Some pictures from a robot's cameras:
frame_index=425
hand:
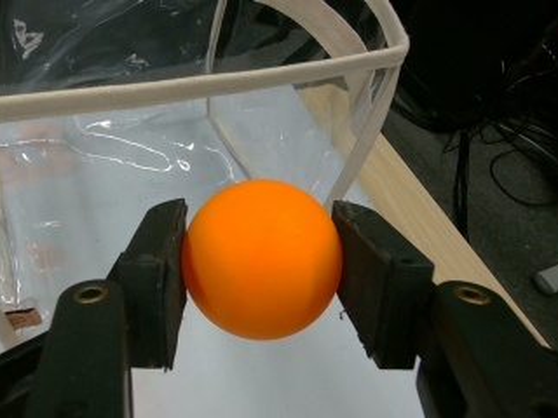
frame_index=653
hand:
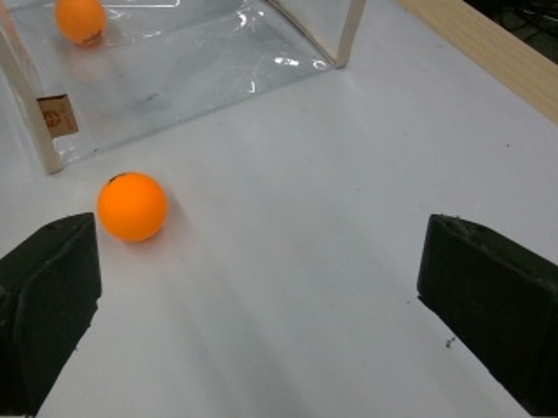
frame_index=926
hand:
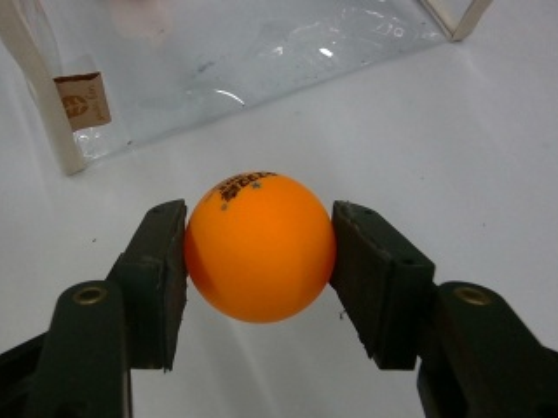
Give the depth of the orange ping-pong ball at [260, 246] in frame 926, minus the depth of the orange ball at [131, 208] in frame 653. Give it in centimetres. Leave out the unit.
-13.1
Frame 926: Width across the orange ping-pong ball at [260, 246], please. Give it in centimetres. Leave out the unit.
3.3
